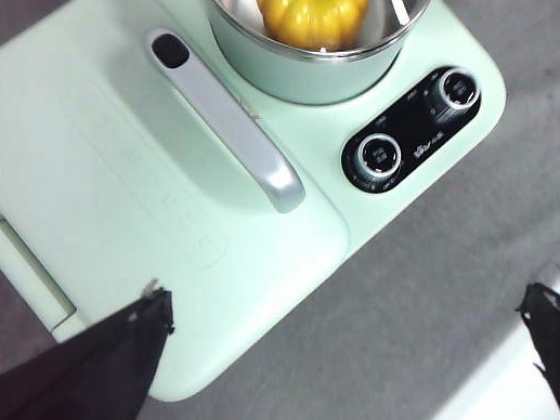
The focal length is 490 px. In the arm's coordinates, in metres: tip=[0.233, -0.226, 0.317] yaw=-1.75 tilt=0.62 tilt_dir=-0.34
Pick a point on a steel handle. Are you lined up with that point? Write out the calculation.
Steel handle: at (179, 63)
Where the gripper would land if lowered straight down: (311, 308)
Offset right in the picture ≈ -0.086 m
Offset up in the picture ≈ 0.144 m
Picture right, in the arm's axes = (cos(yaw), sin(yaw)) = (cos(-1.75), sin(-1.75)) = (-0.178, -0.984)
Picture up, in the arm's axes = (-sin(yaw), cos(yaw)) = (0.984, -0.178)
Move = offset right × picture right + offset up × picture up = -0.086 × (-0.178, -0.984) + 0.144 × (0.984, -0.178) = (0.157, 0.059) m
Target = tip + move = (0.233, -0.226) + (0.157, 0.059) = (0.390, -0.167) m
Length of the move = √(0.157² + 0.059²) = 0.168 m
Lined up (within 0.02 m)? 0.168 ≥ 0.02, so no
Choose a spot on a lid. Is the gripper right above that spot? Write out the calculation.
Lid: at (268, 17)
Where the gripper would land if lowered straight down: (311, 308)
Offset right in the picture ≈ -0.036 m
Offset up in the picture ≈ 0.194 m
Picture right, in the arm's axes = (cos(yaw), sin(yaw)) = (cos(-1.75), sin(-1.75)) = (-0.178, -0.984)
Picture up, in the arm's axes = (-sin(yaw), cos(yaw)) = (0.984, -0.178)
Move = offset right × picture right + offset up × picture up = -0.036 × (-0.178, -0.984) + 0.194 × (0.984, -0.178) = (0.197, 0.001) m
Target = tip + move = (0.233, -0.226) + (0.197, 0.001) = (0.430, -0.225) m
Length of the move = √(0.197² + 0.001²) = 0.197 m
Lined up (within 0.02 m)? 0.197 ≥ 0.02, so no
